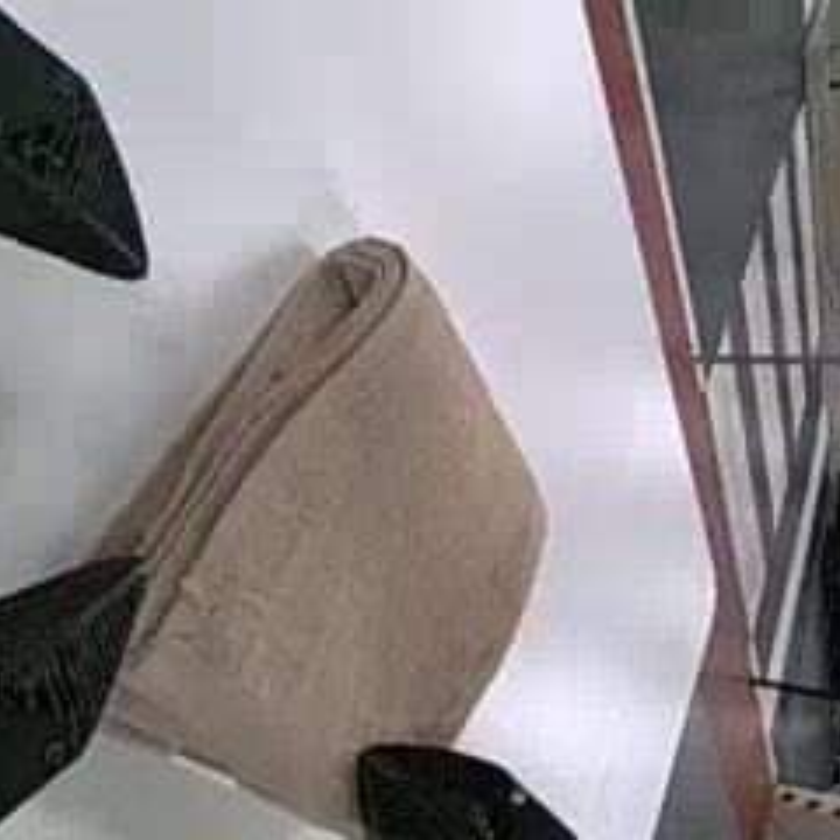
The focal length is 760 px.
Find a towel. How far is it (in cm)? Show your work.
Position in the image: (334, 519)
Edge pixels: (189, 757), (477, 374)
Span in the image = √((477 − 189)² + (757 − 374)²) = 479 px
Physical span ≈ 18.3 cm
Depth = focal length × physical span ÷ span in the image = 760 × 18.3 ÷ 479 = 29.0 cm
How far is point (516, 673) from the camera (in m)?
0.477
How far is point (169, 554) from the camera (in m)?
0.226
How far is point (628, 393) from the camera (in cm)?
61.4
